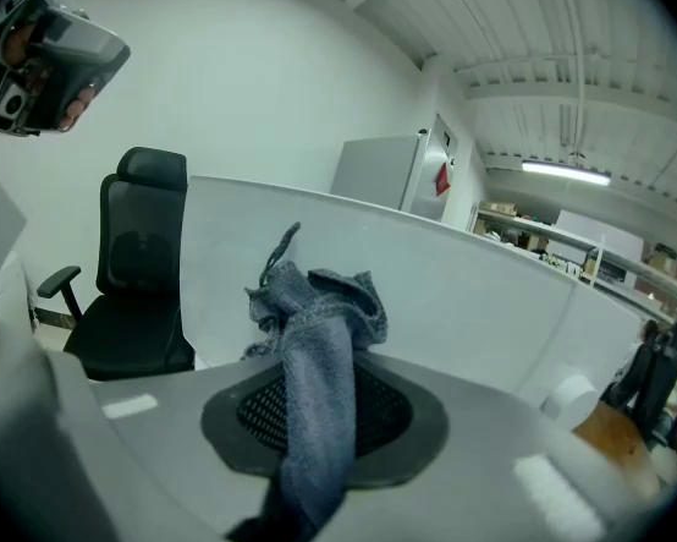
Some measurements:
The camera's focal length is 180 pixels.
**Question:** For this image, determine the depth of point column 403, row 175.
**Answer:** 0.745 m

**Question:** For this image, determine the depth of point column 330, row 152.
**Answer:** 1.067 m

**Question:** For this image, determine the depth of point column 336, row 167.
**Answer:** 1.133 m

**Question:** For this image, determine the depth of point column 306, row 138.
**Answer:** 0.950 m

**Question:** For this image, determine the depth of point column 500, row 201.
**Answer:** 2.793 m

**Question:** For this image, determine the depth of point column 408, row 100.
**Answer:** 1.201 m

